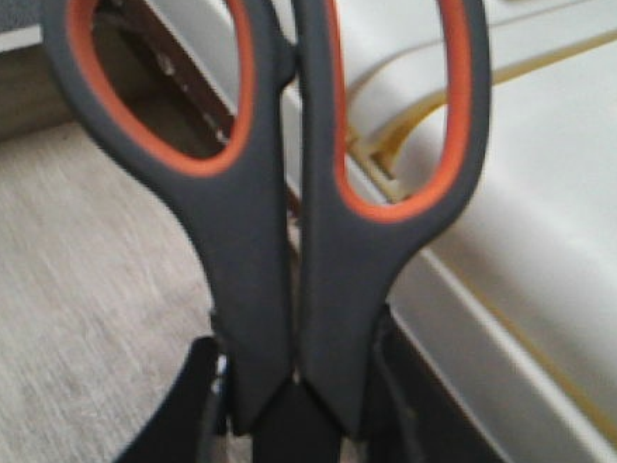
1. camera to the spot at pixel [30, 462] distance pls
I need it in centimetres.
It's roughly 21.7 centimetres from the lens.
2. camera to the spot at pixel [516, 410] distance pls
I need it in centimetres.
It's roughly 15.4 centimetres from the lens.
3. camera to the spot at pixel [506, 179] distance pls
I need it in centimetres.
It's roughly 14.9 centimetres from the lens.
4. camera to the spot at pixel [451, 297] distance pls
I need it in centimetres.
It's roughly 15.9 centimetres from the lens.
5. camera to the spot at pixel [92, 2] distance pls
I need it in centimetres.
It's roughly 10.8 centimetres from the lens.
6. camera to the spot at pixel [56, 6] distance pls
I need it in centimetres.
It's roughly 10.4 centimetres from the lens.
